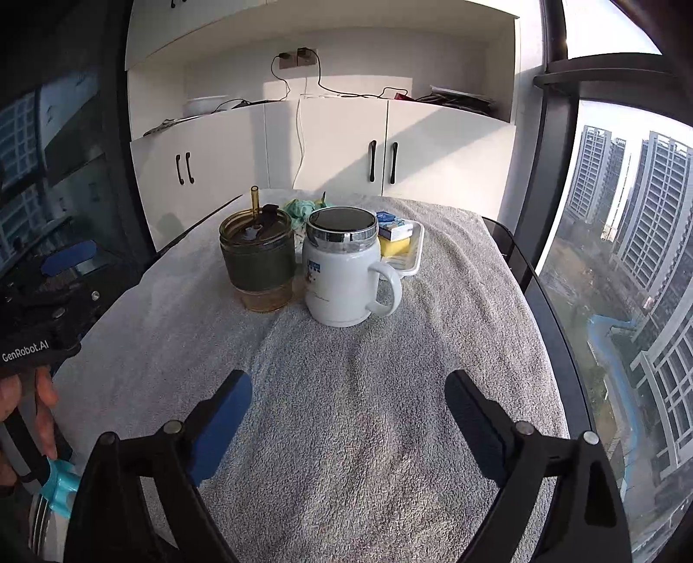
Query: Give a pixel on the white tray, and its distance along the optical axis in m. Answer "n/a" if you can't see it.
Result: x=414, y=256, 0.399 metres
